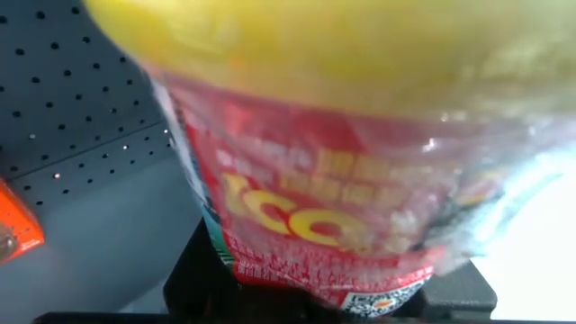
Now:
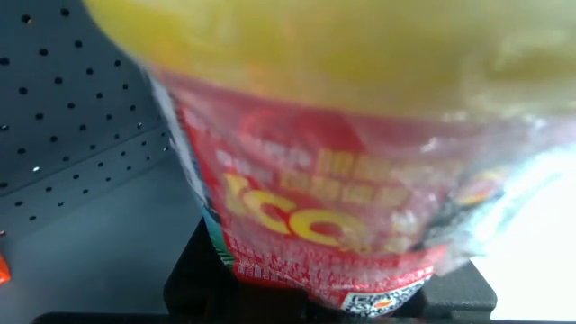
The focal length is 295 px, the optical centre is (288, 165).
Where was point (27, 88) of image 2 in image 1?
[39, 78]
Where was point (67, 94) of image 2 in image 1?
[75, 87]
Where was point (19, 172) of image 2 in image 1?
[29, 157]
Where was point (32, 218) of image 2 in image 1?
[39, 203]
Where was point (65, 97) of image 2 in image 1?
[73, 89]
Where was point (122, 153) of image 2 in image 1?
[126, 146]
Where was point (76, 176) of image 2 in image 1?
[81, 165]
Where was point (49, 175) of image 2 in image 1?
[56, 162]
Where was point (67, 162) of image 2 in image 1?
[73, 151]
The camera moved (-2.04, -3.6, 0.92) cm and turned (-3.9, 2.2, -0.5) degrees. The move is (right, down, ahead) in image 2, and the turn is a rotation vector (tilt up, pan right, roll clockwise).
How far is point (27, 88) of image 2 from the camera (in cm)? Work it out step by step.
Match in image 1: (39, 78)
Lens distortion: too large to triangulate
Depth ~ 25.0 cm
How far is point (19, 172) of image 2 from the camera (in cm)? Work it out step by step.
Match in image 1: (29, 157)
Lens distortion: too large to triangulate
Depth ~ 26.8 cm
